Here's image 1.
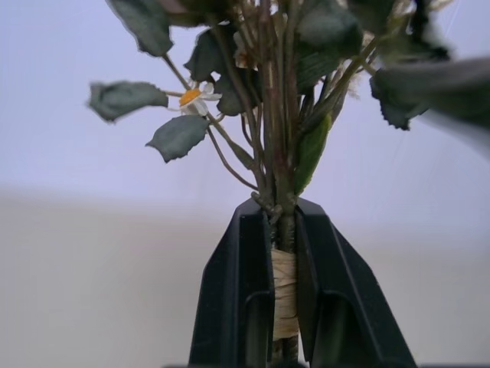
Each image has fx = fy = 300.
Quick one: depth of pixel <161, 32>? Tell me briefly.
88mm or so.
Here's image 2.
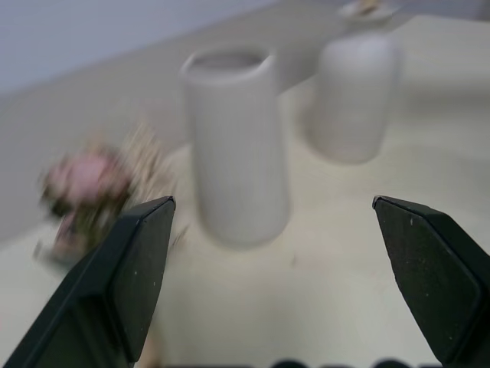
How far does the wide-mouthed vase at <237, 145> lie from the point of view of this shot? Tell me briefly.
185mm or so.
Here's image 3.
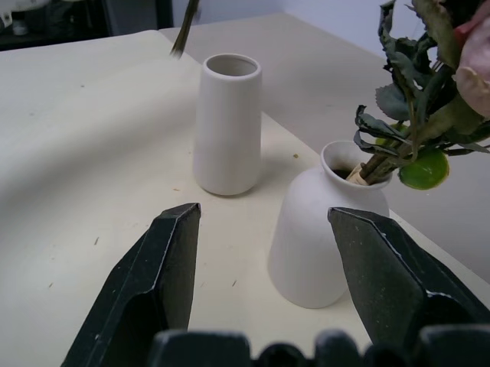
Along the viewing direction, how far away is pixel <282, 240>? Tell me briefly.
About 237mm from the camera.
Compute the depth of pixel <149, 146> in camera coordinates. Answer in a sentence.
The camera is 406mm from pixel <149, 146>.
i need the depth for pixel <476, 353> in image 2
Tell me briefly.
Around 61mm.
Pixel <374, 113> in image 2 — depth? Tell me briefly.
Approximately 266mm.
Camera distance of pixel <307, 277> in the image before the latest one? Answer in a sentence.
It's about 225mm away.
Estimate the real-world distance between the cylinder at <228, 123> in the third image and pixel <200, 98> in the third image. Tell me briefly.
roughly 34mm
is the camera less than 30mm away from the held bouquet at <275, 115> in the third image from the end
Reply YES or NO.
NO.
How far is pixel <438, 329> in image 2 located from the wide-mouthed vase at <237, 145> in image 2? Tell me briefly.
Looks like 138mm.
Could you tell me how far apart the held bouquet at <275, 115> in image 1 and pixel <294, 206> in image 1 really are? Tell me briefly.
Approximately 27mm.
